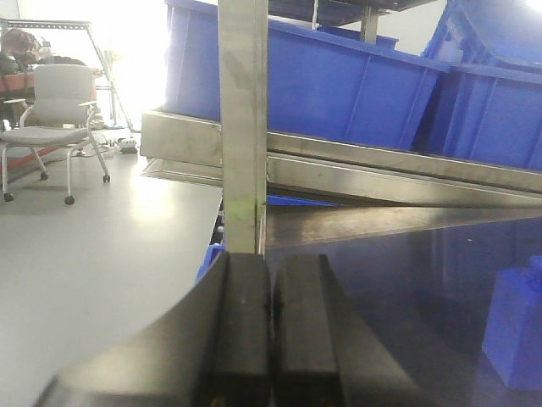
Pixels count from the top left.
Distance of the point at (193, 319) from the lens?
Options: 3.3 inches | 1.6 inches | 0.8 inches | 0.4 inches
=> 3.3 inches
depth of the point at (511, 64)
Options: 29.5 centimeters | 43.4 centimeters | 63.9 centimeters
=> 63.9 centimeters
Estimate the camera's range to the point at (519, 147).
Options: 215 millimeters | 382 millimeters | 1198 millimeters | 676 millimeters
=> 676 millimeters
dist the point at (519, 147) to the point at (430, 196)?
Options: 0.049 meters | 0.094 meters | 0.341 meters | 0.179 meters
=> 0.179 meters
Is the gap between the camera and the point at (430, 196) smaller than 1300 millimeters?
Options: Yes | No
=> Yes
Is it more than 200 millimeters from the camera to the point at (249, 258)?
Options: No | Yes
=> No
